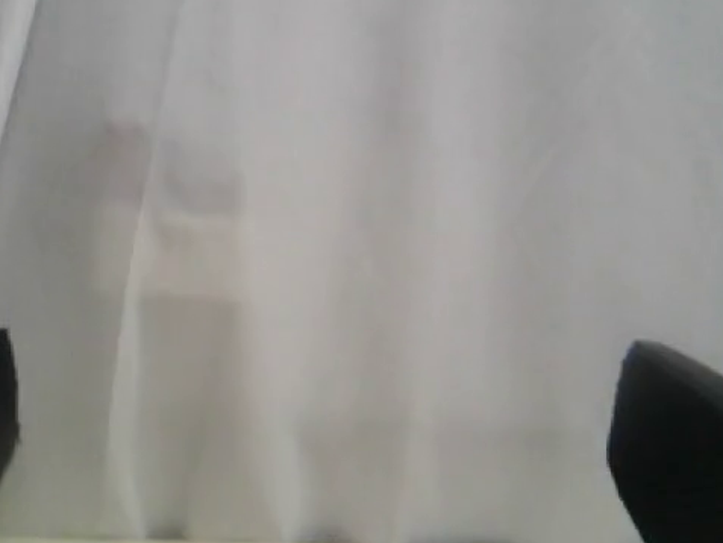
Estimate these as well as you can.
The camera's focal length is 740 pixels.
- Tell me if the point at (341, 229) is nearer to the camera than 100 cm.
- Yes.
- For this image, determine the depth of the point at (300, 109). Report lengths in cm. No need to be exact. Tell me briefly.
- Looks like 61 cm.
- Work out how far the point at (446, 475) is from the point at (463, 213). Report lengths in cm. No need to be exact. Tell me briefly.
- About 24 cm, straight-line.
- Out of the point at (688, 229) and the point at (235, 8), which is closer in? Answer in a sentence.
- The point at (235, 8) is nearer the lens.
- distance from camera to the point at (446, 475), in cm? No need to be exact. Tell me briefly.
- Close to 69 cm.
- Estimate how far the point at (341, 229) lies from the point at (403, 537) in the physical scene. Report lengths in cm. No need to be exact. Answer in a sentence.
- The distance is about 28 cm.
- Range to the point at (403, 537), in cm? No need to be exact. Answer in a sentence.
- That's 69 cm.
- At what distance from the camera does the point at (463, 213) appear, in cm? No need to be exact. Tell me briefly.
- Maybe 66 cm.
